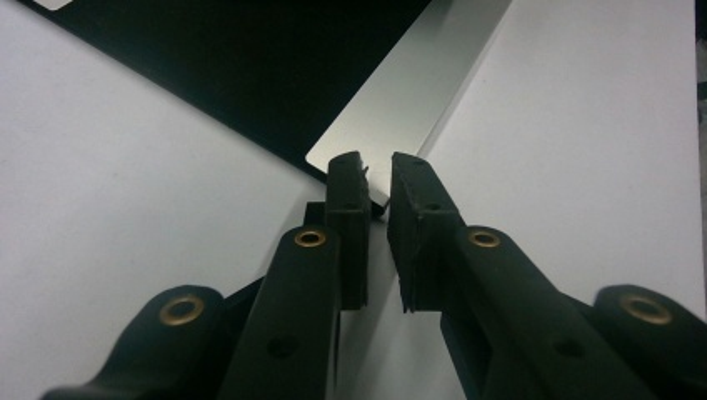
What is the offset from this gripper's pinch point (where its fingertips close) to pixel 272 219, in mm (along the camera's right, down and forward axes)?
(-29, 10, 1)

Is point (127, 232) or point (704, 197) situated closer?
point (127, 232)

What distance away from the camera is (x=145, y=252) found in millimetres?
99

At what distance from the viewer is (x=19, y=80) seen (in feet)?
0.381

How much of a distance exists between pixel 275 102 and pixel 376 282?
0.070 metres

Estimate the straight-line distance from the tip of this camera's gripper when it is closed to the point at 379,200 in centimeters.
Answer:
0.6

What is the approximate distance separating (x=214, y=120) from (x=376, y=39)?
0.073 metres

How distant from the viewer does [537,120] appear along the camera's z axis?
5.58 inches

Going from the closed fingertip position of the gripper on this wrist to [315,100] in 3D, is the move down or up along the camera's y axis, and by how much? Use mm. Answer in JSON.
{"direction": "up", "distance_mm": 31}

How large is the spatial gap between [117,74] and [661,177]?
7.97 inches

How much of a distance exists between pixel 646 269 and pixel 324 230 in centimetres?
11.3

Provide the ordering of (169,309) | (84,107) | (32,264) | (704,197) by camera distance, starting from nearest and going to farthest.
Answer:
1. (169,309)
2. (32,264)
3. (84,107)
4. (704,197)

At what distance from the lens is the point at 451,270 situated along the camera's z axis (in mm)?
74

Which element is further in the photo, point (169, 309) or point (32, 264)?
point (32, 264)

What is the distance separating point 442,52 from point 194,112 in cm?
10.1

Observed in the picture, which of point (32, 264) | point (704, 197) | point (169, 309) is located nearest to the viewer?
point (169, 309)

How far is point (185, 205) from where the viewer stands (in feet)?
0.348

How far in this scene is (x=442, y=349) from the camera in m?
0.098

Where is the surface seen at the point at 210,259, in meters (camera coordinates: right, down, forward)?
(-0.040, 0.016, 0.100)

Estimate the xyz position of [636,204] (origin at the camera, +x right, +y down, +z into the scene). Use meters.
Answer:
(0.102, 0.001, 0.130)

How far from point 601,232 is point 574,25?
0.359 feet

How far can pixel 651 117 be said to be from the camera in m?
0.152

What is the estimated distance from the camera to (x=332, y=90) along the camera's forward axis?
0.430ft

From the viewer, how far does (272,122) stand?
122 millimetres

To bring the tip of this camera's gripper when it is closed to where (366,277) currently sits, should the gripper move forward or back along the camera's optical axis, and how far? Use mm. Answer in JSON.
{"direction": "back", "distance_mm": 25}

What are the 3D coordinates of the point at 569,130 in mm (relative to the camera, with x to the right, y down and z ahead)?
(85, -27, 142)

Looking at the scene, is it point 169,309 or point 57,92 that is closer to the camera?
point 169,309
